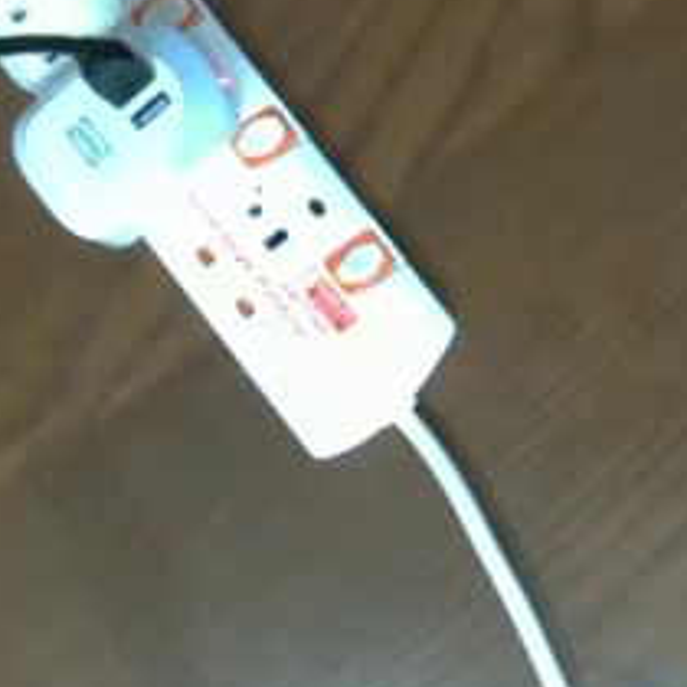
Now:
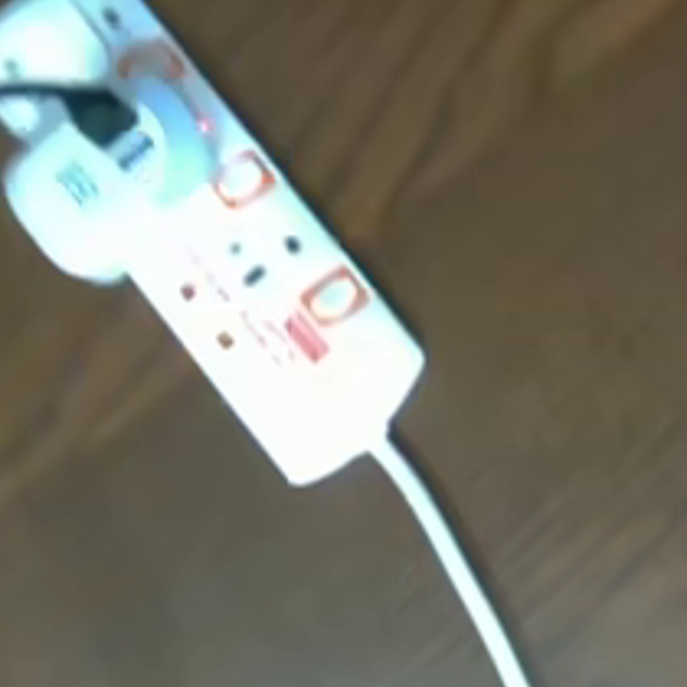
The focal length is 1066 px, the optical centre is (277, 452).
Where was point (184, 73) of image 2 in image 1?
[202, 22]
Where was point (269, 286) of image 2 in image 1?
[291, 250]
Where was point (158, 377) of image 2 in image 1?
[174, 345]
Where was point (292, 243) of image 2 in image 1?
[316, 205]
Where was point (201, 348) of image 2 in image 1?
[219, 315]
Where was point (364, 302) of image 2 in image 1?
[392, 267]
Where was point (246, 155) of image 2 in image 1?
[268, 111]
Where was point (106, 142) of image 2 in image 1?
[119, 97]
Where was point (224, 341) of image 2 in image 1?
[243, 308]
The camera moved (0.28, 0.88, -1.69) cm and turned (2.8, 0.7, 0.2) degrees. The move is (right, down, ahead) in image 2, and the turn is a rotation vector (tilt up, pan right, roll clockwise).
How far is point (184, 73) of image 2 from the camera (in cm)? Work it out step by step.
Same point in image 1: (202, 22)
Lens distortion: small
Corrected for the turn = (202, 22) rotated by (-2.8, -0.7, -0.2) degrees = (189, 81)
Parallax in y = 81 - 73 = 8 px, too small to triangulate
Depth by eye ≈ 38.4 cm
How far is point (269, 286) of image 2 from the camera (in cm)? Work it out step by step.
Same point in image 1: (291, 250)
Lens distortion: small
Corrected for the turn = (291, 250) rotated by (-2.8, -0.7, -0.2) degrees = (277, 304)
Parallax in y = 304 - 286 = 18 px
Pixels from centre = 304 - 452 = -148 px
Depth = (focal length * move down - pixels from centre * move ahead) / parallax = (1066 * 0.88 - (-148) * (-1.69)) / 18 = (938.08 - 250.12) / 18 = 687.96 / 18 = 38.2 cm
